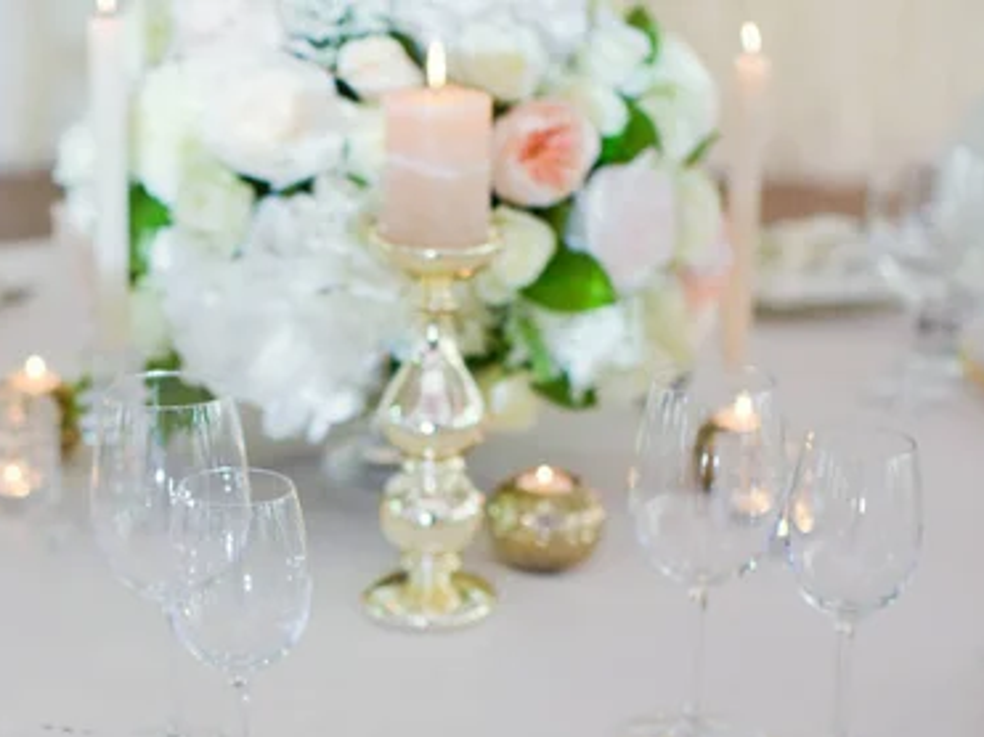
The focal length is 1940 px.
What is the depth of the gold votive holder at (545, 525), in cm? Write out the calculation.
Endpoints: (485, 518), (605, 518)
Real size ≈ 10.3 cm
Apparent size = 605 − 485 = 120 px
Depth = focal length × real size ÷ apparent size = 1940 × 10.3 ÷ 120 = 166.5 cm
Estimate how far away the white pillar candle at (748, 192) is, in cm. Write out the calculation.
Endpoints: (754, 23), (731, 366)
Real size ≈ 33.6 cm
Apparent size = √((754 − 731)² + (366 − 23)²) = 344 px
Depth = focal length × real size ÷ apparent size = 1940 × 33.6 ÷ 344 = 189.5 cm
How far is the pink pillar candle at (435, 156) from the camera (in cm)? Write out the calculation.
Endpoints: (436, 80), (433, 251)
Real size ≈ 13.3 cm
Apparent size = √((436 − 433)² + (251 − 80)²) = 171 px
Depth = focal length × real size ÷ apparent size = 1940 × 13.3 ÷ 171 = 150.9 cm
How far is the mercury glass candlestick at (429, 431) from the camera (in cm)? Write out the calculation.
Endpoints: (432, 247), (427, 630)
Real size ≈ 31.3 cm
Apparent size = √((432 − 427)² + (630 − 247)²) = 383 px
Depth = focal length × real size ÷ apparent size = 1940 × 31.3 ÷ 383 = 158.5 cm
